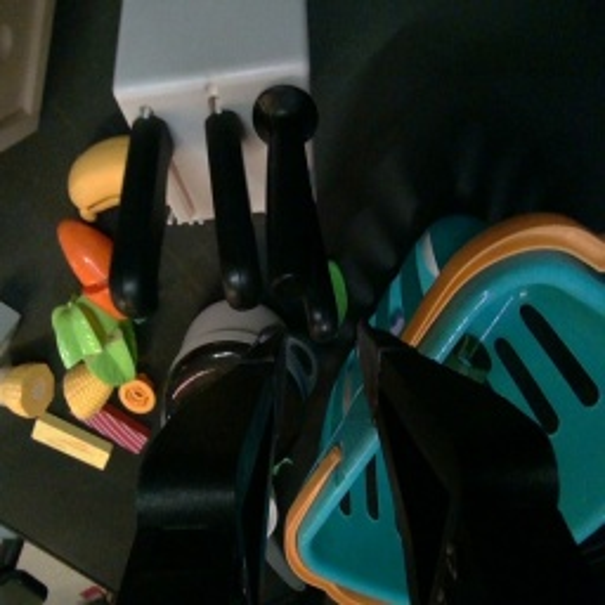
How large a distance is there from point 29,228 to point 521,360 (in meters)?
0.418

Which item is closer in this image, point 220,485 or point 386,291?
point 220,485

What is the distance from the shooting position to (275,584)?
21.40 inches

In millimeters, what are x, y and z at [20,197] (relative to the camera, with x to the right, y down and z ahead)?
(-221, -60, 286)

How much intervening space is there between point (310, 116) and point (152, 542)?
111 mm

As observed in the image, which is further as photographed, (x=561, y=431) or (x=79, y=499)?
(x=79, y=499)

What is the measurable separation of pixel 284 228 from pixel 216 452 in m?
0.059

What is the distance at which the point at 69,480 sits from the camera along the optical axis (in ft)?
1.424

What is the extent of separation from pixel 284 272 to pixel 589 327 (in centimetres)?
26.6

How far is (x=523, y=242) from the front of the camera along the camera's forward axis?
0.564 ft

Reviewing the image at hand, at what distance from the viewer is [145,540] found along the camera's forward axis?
0.236 feet

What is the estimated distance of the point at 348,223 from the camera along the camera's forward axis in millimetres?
299

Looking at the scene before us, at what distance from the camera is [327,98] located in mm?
259

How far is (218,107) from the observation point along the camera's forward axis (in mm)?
137

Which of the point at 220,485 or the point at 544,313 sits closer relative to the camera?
the point at 220,485

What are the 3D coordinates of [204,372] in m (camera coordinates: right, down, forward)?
(-0.075, 0.040, 0.278)

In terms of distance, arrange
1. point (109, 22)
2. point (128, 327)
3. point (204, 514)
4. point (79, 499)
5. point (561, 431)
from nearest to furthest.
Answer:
point (204, 514), point (109, 22), point (561, 431), point (128, 327), point (79, 499)

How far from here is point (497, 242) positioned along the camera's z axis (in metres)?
0.173

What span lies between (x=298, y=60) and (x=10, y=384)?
1.153 feet

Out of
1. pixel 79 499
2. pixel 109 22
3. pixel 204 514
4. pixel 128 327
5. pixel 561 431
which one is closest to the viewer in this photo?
pixel 204 514

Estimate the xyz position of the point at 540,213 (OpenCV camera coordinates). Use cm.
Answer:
(11.1, -3.1, 17.4)

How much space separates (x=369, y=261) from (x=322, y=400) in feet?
0.417

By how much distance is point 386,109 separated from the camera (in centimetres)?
26.3
